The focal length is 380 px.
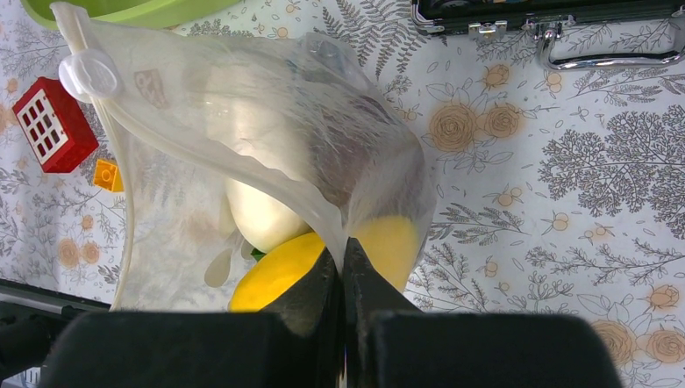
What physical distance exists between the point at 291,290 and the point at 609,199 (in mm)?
308

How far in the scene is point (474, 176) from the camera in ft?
1.093

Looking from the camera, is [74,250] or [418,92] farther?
[74,250]

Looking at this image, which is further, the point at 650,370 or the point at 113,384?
the point at 650,370

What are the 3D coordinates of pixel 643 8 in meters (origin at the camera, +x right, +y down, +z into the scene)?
(0.211, -0.130, 0.264)

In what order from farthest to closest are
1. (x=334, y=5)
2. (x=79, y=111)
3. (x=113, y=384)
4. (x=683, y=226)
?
(x=79, y=111) → (x=334, y=5) → (x=683, y=226) → (x=113, y=384)

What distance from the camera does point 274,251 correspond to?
0.722 ft

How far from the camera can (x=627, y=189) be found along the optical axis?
297mm

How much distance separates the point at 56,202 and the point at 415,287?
47.3 cm

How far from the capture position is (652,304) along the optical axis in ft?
0.966

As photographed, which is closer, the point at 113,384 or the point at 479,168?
the point at 113,384

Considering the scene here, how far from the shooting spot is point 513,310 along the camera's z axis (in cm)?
32.7

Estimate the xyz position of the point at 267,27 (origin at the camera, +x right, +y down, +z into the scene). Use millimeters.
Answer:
(-77, -170, 390)

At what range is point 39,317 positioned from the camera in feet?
1.640

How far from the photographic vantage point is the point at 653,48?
0.288 metres

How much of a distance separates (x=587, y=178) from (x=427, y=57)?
16.9 cm

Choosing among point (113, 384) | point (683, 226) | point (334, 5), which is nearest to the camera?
point (113, 384)

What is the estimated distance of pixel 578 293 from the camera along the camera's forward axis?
0.311 meters

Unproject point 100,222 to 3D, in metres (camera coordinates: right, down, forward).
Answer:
(-0.304, 0.036, 0.474)

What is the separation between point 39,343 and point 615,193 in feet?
2.182

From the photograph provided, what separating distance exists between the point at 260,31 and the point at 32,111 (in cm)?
30.2

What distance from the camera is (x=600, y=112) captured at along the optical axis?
300 millimetres

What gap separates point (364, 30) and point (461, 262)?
23.3 cm
